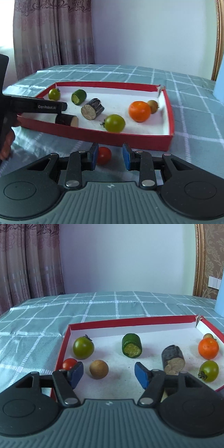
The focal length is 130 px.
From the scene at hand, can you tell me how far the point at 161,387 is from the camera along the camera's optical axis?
75mm

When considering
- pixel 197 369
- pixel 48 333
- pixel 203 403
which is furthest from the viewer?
pixel 48 333

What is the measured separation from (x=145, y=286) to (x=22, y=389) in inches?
44.24

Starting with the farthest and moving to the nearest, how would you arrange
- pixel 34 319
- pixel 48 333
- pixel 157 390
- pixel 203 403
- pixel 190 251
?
1. pixel 190 251
2. pixel 34 319
3. pixel 48 333
4. pixel 157 390
5. pixel 203 403

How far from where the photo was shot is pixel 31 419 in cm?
4.1

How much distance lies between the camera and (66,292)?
4.053 ft

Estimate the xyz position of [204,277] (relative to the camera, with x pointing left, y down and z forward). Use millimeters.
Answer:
(-733, -456, 739)

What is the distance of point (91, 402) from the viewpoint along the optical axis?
0.061 meters

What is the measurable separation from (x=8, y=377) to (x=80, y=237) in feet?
4.021

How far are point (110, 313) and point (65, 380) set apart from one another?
306 millimetres

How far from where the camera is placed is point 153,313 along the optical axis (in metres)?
0.372

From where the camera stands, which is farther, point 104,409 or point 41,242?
point 41,242

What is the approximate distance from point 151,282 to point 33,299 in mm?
907

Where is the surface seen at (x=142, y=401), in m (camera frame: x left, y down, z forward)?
(-0.016, 0.035, 0.061)

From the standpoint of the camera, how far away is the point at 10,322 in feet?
1.115

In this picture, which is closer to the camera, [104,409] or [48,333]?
[104,409]

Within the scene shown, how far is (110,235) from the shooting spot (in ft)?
2.773

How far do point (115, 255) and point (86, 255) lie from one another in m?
0.280

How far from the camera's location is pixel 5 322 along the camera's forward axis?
0.344m

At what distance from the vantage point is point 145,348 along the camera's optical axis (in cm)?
23.0

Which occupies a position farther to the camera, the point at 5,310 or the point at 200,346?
the point at 5,310

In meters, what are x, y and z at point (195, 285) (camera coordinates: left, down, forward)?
(-0.661, -0.395, 0.791)

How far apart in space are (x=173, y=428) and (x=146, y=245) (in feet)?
3.728
